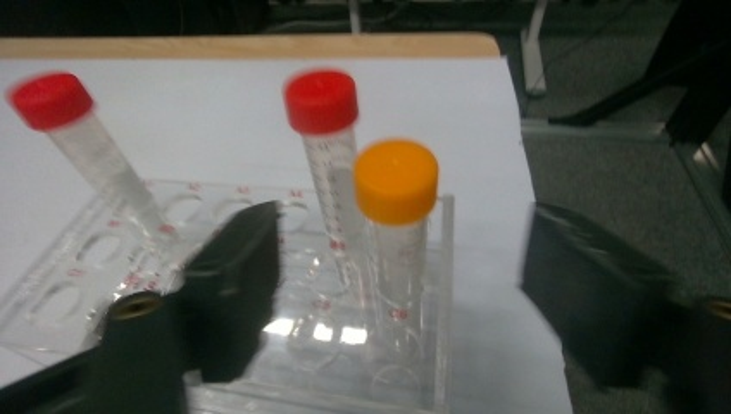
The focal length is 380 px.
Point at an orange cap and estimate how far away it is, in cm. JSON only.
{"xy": [397, 168], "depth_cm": 9.1}
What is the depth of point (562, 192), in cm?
104.8
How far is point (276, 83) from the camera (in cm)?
35.9
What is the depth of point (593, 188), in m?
1.046
